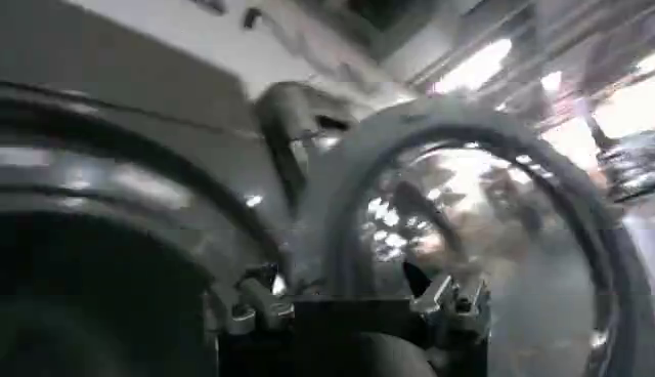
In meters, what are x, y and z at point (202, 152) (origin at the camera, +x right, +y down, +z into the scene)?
(-0.183, -0.059, 0.488)

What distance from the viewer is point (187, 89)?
522 mm

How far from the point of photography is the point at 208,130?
1.698ft

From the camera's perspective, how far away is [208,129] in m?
0.519

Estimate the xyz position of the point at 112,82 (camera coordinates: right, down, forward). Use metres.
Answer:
(-0.269, -0.137, 0.417)

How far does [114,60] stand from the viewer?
1.424ft

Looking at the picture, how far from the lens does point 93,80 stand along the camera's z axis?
0.397 meters

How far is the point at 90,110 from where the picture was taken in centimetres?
37.8

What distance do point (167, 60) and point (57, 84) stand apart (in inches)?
7.22

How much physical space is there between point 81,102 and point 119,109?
41mm

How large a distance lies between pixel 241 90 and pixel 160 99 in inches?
7.75

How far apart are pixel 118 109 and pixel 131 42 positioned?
0.130 metres

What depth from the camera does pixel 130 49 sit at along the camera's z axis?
465mm

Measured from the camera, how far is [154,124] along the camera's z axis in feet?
1.449

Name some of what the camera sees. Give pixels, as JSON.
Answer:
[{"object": "door", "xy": [481, 206]}]
